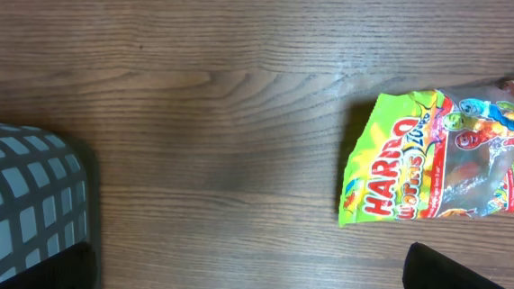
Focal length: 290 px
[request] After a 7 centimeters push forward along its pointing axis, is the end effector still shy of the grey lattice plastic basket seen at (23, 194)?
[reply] Yep.
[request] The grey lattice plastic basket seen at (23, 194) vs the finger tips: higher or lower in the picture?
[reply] The grey lattice plastic basket seen at (23, 194) is higher in the picture.
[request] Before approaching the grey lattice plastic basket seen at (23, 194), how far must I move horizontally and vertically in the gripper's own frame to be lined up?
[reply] Move the gripper 150 millimeters to the left and 39 millimeters down.
